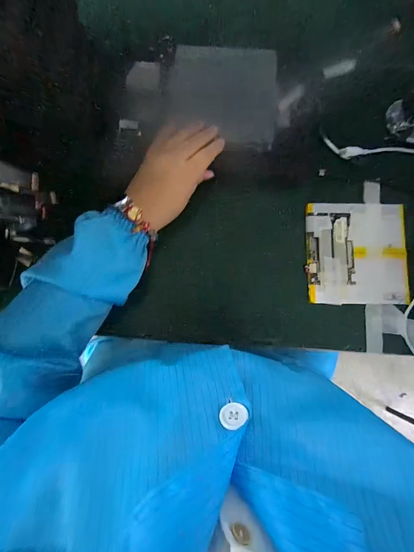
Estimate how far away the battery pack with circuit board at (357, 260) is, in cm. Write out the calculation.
Opposite edges: (306, 254), (406, 254)
Real size ≈ 12.7 cm
Size in the image = 406 - 306 = 100 px
Focal length ≈ 280 px
Distance = focal length * real size / size in the image = 280 * 12.7 / 100 = 35.6 cm
